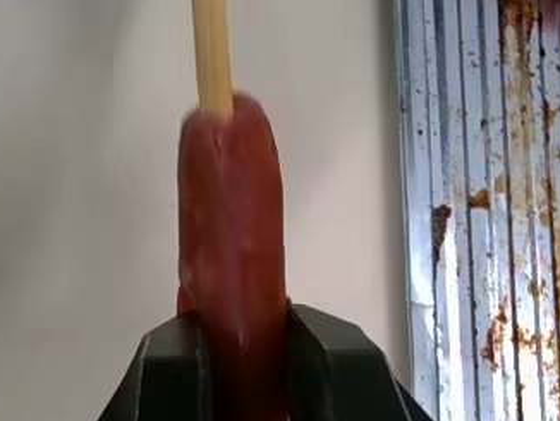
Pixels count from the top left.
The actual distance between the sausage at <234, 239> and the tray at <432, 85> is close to 125 millimetres.
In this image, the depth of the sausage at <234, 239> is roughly 88 millimetres.
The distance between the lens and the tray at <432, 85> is 197 millimetres.
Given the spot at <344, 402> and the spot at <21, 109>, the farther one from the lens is the spot at <21, 109>.
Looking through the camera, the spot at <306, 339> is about 83 millimetres away.
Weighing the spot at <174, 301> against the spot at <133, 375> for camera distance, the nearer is the spot at <133, 375>.
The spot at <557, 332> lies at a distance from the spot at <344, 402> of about 144 millimetres.
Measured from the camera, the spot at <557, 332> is 194 millimetres away.
